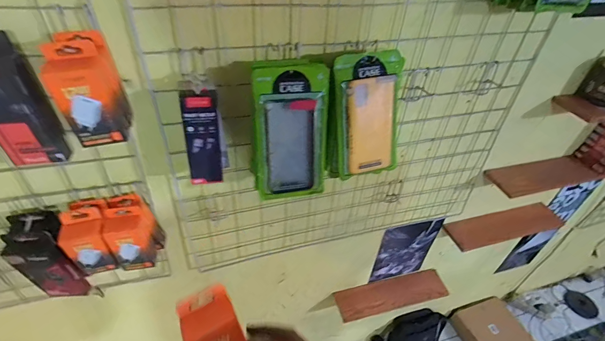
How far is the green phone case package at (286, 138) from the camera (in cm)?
52.5
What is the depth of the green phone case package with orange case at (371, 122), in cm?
56.1
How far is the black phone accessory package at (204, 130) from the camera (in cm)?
51.1
